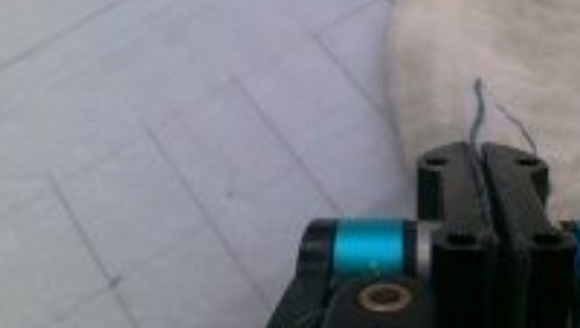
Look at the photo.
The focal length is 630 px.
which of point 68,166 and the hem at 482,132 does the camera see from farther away point 68,166
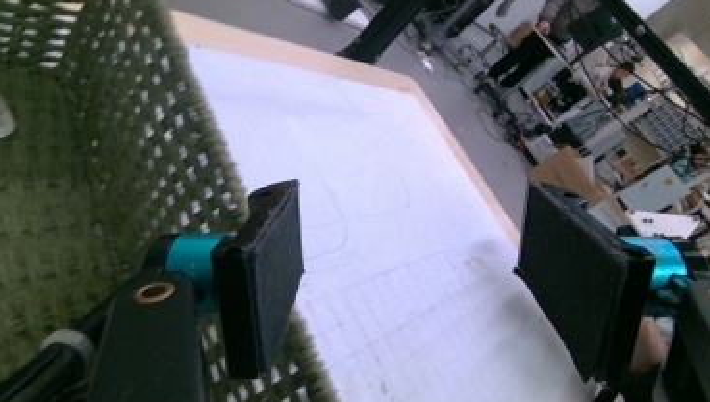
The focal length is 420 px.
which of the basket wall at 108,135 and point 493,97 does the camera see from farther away point 493,97
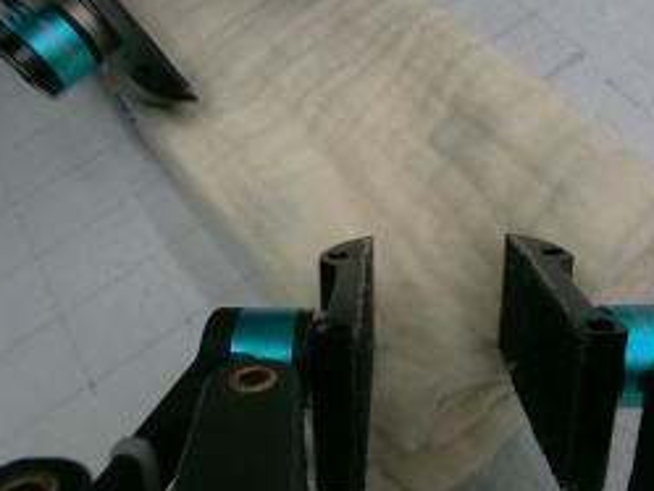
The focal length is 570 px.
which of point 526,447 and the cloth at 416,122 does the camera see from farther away the cloth at 416,122
